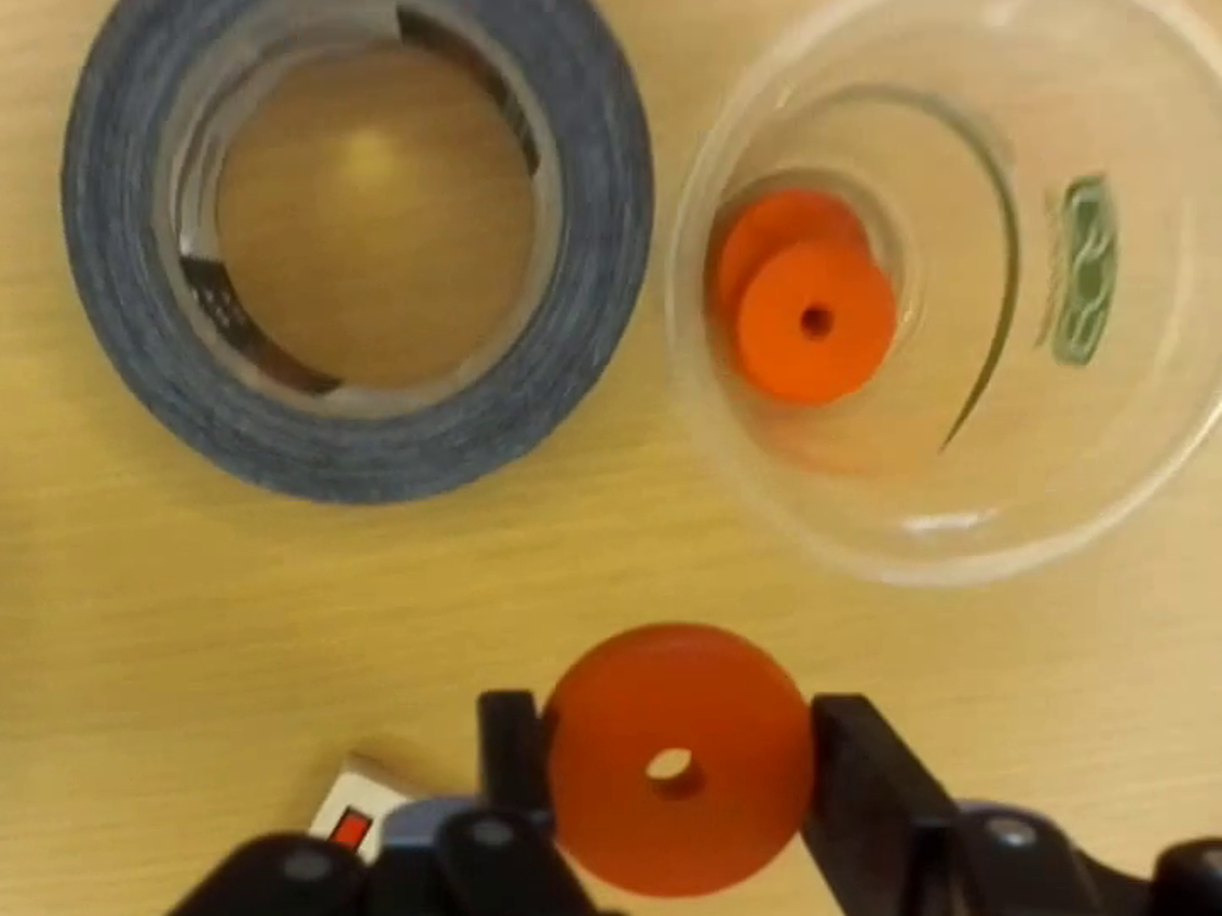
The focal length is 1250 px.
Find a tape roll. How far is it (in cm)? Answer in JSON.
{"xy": [315, 437], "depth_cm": 26.6}
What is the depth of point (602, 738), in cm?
16.0
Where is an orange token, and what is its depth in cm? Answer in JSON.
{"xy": [677, 712], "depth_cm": 16.0}
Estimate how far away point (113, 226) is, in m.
0.26
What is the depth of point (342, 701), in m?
0.33
